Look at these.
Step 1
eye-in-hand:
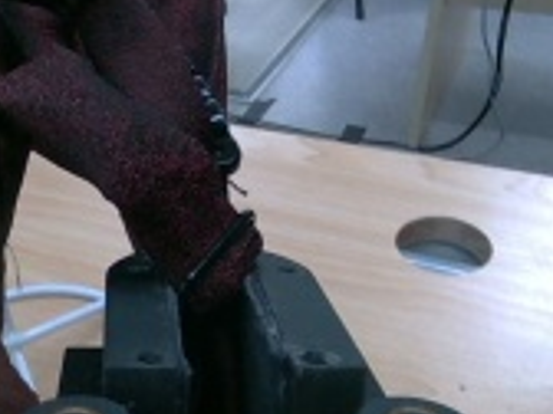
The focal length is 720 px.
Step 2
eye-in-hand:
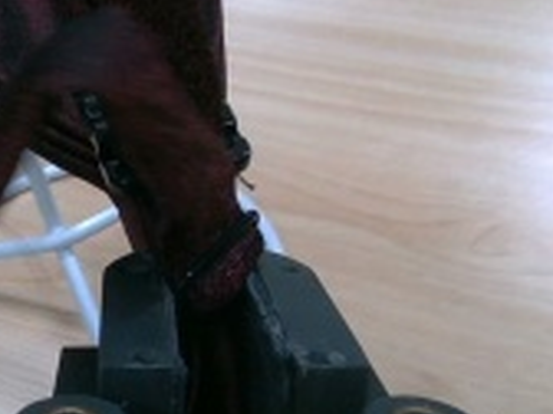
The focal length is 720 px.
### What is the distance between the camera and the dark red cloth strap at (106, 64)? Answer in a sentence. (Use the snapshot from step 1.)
Judging by eye, the dark red cloth strap at (106, 64) is 105mm from the camera.

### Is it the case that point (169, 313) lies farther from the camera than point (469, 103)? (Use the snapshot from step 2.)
No

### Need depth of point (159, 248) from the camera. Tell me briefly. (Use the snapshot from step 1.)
The z-distance from the camera to point (159, 248) is 95mm.

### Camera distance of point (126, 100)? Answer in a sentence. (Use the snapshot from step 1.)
Relative to the camera, point (126, 100) sits at a depth of 96mm.

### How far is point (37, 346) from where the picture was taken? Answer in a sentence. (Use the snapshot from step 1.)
Judging by eye, point (37, 346) is 332mm from the camera.

